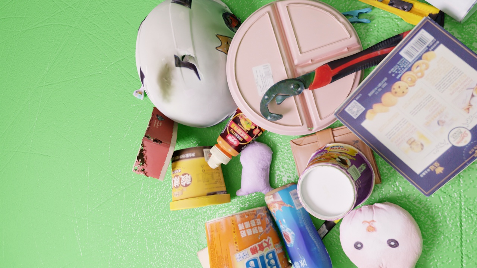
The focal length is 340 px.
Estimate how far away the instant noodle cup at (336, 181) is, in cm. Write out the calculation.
Edges: (334, 142), (334, 220)
Actual size ~ 11.9 cm
Size in the image = 220 - 142 = 78 px
Distance = focal length * actual size / size in the image = 340 * 11.9 / 78 = 51.9 cm
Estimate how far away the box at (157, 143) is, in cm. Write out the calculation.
Edges: (167, 117), (146, 176)
Actual size ~ 12.6 cm
Size in the image = sqrt((167 - 146)**2 + (176 - 117)**2) = 63 px
Distance = focal length * actual size / size in the image = 340 * 12.6 / 63 = 68.0 cm
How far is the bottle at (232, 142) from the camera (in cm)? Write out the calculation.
Edges: (250, 120), (211, 167)
Actual size ~ 11.4 cm
Size in the image = sqrt((250 - 211)**2 + (167 - 120)**2) = 61 px
Distance = focal length * actual size / size in the image = 340 * 11.4 / 61 = 63.5 cm
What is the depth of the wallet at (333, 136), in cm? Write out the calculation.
Edges: (291, 148), (374, 156)
Actual size ~ 14.2 cm
Size in the image = sqrt((374 - 291)**2 + (156 - 148)**2) = 83 px
Distance = focal length * actual size / size in the image = 340 * 14.2 / 83 = 58.2 cm
